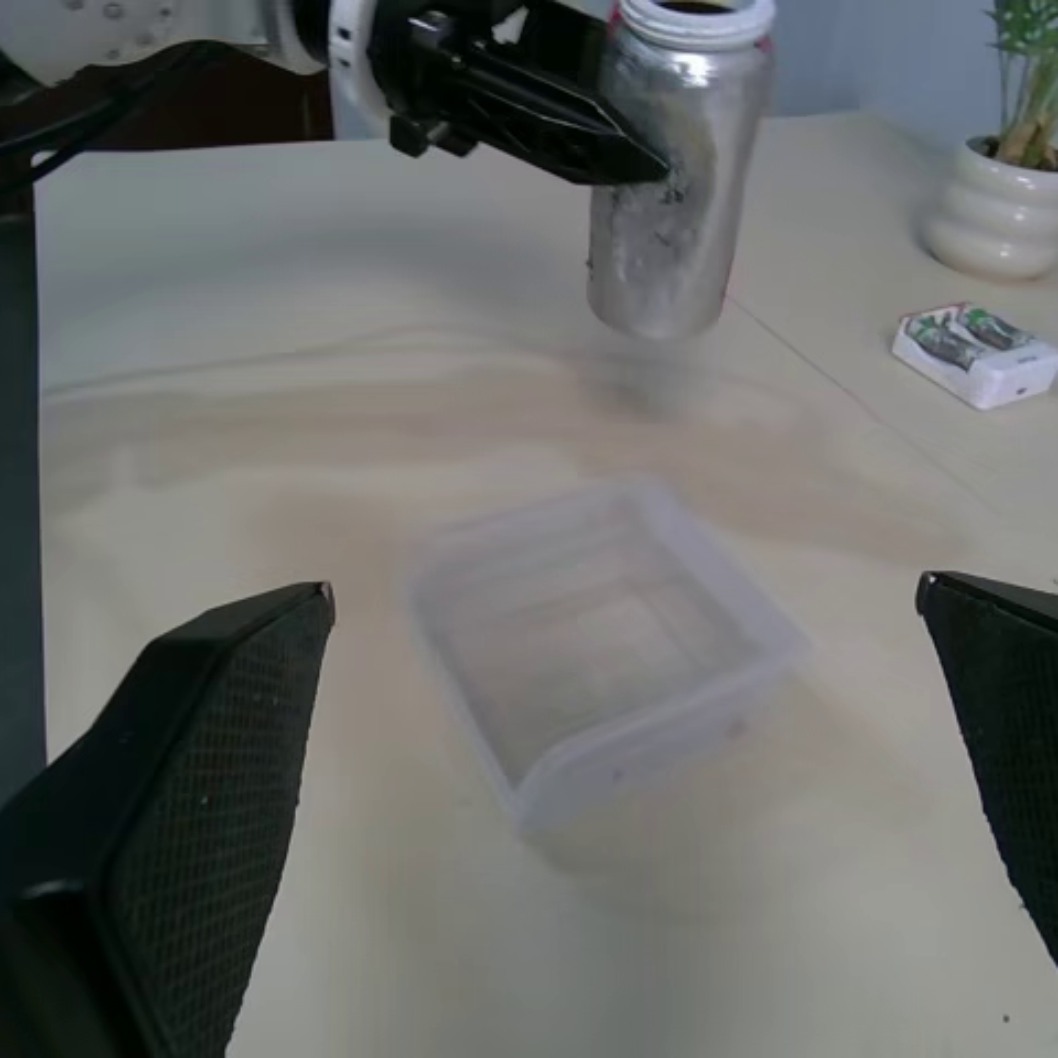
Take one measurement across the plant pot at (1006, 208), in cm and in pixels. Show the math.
Actual size: about 7.7 cm
Edges: (988, 276), (1018, 165)
Apparent size = sqrt((1018 - 988)^2 + (276 - 165)^2) = 115 px
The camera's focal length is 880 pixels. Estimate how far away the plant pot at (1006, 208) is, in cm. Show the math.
Distance from the camera = focal length * actual size / apparent size = 880 * 7.7 / 115 = 58.9 cm
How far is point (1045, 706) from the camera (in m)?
0.078
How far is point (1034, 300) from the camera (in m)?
0.624
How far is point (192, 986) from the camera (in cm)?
6.5
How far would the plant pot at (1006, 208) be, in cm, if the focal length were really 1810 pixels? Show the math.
Distance from the camera = focal length * actual size / apparent size = 1810 * 7.7 / 115 = 121.2 cm
